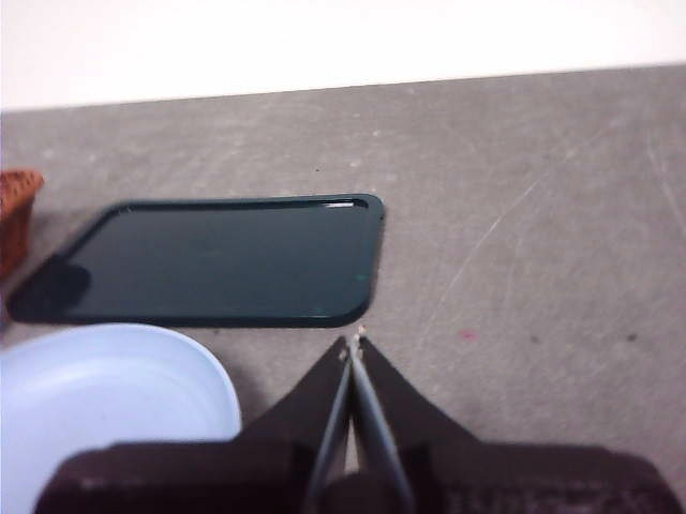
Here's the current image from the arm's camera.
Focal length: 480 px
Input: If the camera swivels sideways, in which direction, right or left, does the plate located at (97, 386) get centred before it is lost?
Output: left
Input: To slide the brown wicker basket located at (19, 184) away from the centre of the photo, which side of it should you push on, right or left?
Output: right
